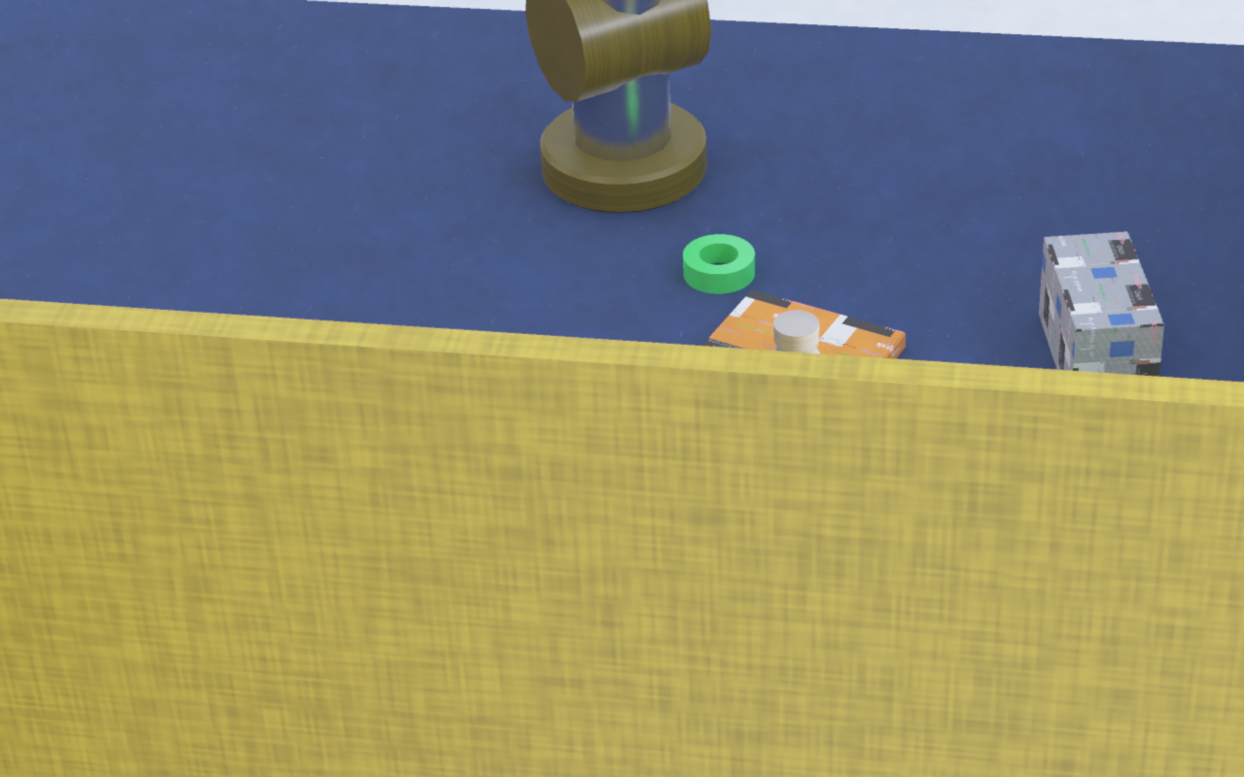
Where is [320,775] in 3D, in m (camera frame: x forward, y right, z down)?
(1.529, -0.173, 0.222)

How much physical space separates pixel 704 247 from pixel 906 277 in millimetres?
165

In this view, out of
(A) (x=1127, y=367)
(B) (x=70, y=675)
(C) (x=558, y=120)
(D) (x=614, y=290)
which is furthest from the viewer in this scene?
(C) (x=558, y=120)

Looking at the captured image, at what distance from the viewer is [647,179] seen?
221.9 centimetres

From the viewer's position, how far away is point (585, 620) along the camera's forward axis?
1.422m

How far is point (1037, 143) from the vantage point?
7.551 ft

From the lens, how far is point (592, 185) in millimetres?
2223

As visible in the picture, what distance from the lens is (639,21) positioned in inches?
84.79

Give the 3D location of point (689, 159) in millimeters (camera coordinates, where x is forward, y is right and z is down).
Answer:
(2239, 57, -192)

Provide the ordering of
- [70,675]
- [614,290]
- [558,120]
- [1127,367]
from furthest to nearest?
[558,120] > [614,290] > [1127,367] > [70,675]

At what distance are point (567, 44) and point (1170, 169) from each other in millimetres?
527

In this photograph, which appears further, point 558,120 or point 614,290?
point 558,120

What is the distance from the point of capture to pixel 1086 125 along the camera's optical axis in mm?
2322

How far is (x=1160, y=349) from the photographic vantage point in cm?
196.6

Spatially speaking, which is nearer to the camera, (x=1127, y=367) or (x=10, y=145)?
(x=1127, y=367)

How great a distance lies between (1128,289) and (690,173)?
423 mm

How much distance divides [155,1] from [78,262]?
453 mm

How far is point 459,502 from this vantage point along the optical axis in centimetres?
138.8

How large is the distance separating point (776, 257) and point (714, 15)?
173.3 cm

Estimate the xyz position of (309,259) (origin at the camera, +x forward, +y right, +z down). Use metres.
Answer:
(2.199, -0.258, -0.106)

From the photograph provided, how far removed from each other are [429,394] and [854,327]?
2.535 ft

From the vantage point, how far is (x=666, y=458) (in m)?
1.347

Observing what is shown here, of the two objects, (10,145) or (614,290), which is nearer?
(614,290)
